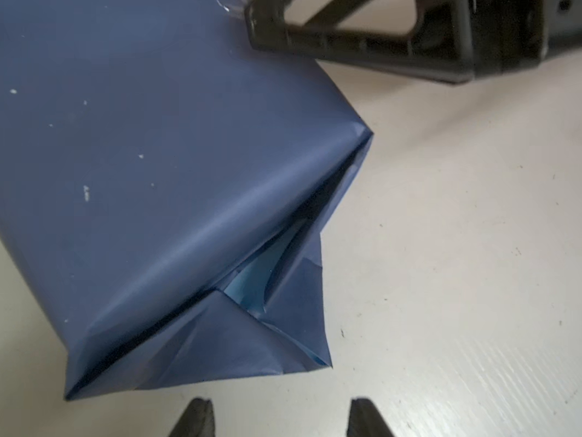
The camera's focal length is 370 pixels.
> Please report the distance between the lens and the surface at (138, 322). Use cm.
12.5 centimeters
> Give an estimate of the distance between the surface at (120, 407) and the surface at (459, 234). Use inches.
8.3 inches
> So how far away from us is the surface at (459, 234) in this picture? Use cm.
23.7 centimeters
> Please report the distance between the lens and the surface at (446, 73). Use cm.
11.9 centimeters
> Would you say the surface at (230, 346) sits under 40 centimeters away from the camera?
yes
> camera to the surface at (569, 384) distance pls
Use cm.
21.6 centimeters
